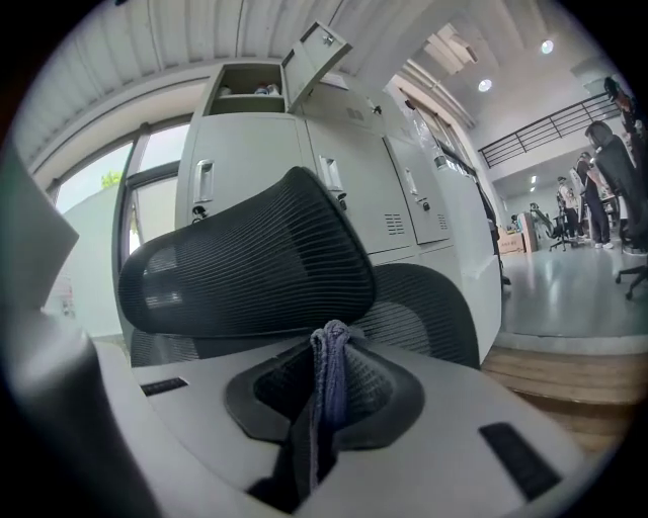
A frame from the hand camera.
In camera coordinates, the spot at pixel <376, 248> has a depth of 39.0 cm.
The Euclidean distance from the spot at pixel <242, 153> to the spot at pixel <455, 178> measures 96.0 cm.
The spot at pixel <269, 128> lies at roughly 32.5 cm from the camera.
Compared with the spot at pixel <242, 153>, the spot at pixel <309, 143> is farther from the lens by 6.9 cm.
